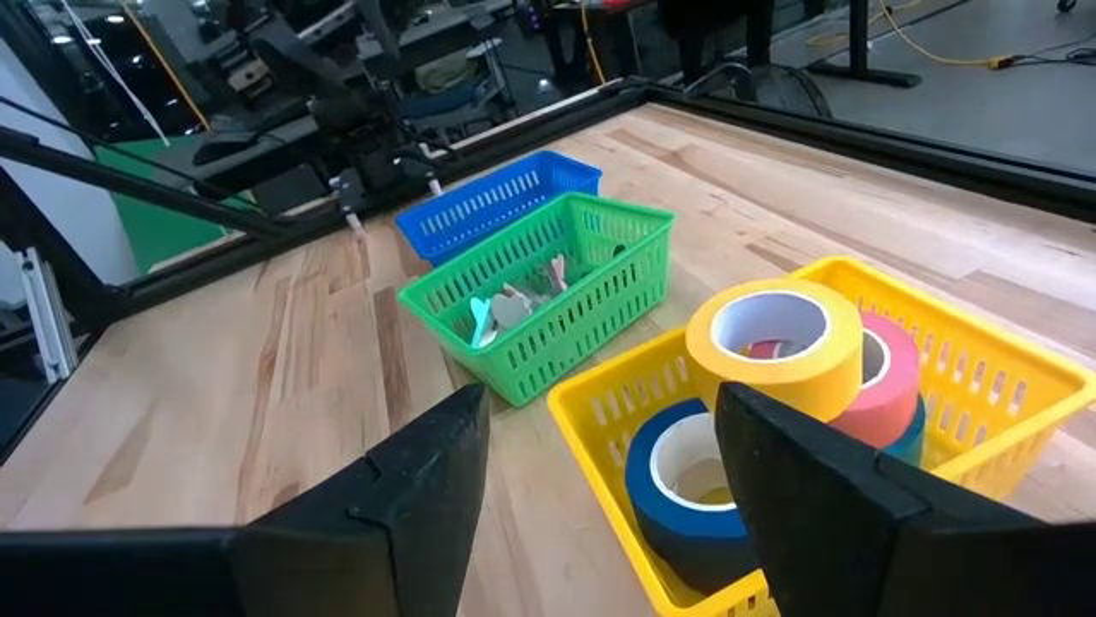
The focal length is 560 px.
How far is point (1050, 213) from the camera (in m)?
0.325
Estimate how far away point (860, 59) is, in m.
2.961
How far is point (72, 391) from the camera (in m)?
0.524
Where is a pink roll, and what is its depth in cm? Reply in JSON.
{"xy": [877, 419], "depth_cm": 19.3}
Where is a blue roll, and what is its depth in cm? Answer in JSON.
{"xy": [915, 429], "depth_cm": 20.3}
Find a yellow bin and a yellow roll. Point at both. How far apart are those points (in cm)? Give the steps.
Yellow bin: pixel (1002, 388), depth ≈ 19.4 cm
Yellow roll: pixel (781, 309), depth ≈ 21.7 cm
Difference across the image ≈ 7.5 cm
Depth difference = 21.7 − 19.4 = 2.3 cm
Distance = √(difference across the image² + depth difference²) = √(7.5² + 2.3²) = 7.8 cm
